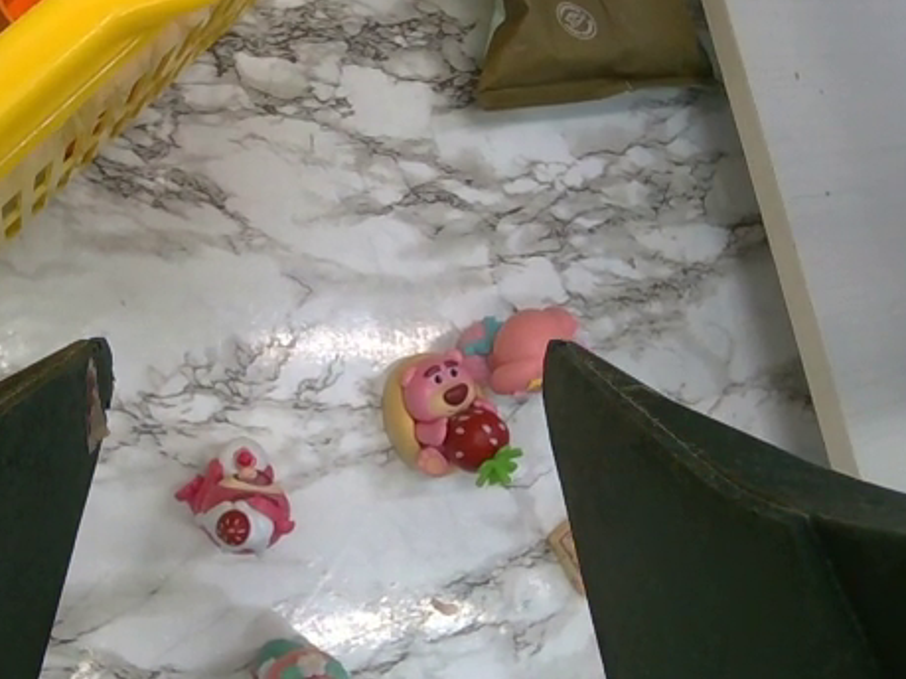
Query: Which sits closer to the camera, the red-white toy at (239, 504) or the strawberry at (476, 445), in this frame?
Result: red-white toy
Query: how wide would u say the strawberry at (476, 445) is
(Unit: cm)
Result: 2.8
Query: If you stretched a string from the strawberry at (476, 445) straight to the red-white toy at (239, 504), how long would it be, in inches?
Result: 4.4
